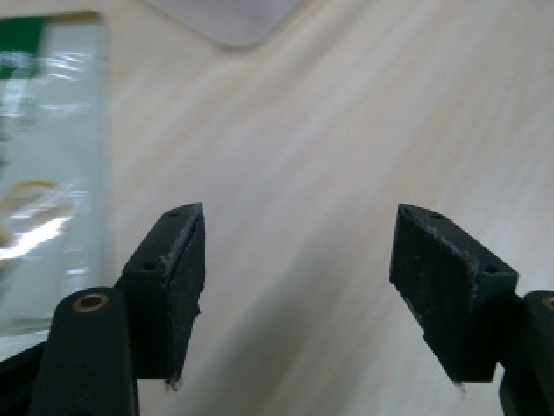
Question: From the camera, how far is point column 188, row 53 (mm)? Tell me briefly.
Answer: The distance from the camera to point column 188, row 53 is 194 millimeters.

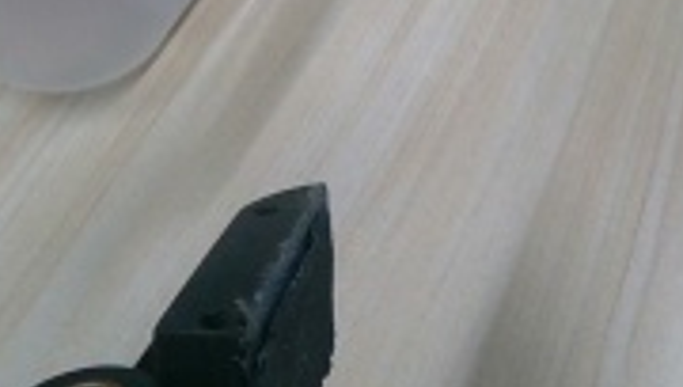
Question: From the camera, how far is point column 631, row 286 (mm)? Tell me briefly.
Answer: The distance from the camera to point column 631, row 286 is 162 millimeters.

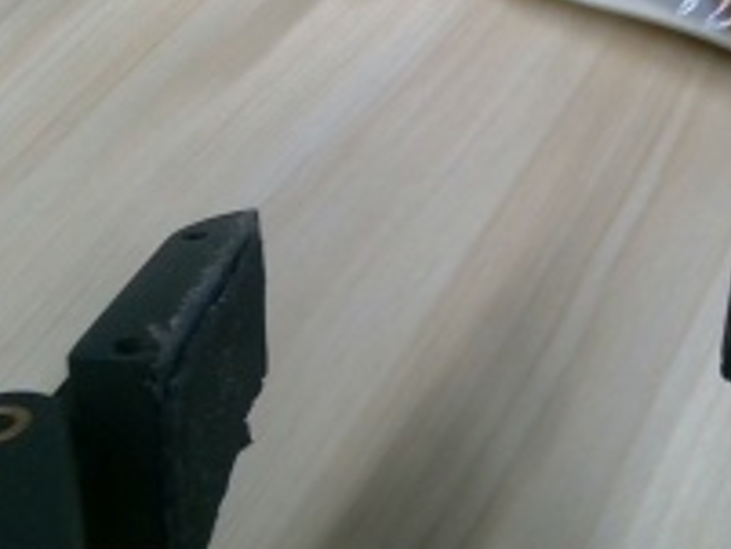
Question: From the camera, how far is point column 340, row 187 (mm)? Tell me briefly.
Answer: The distance from the camera to point column 340, row 187 is 165 millimeters.

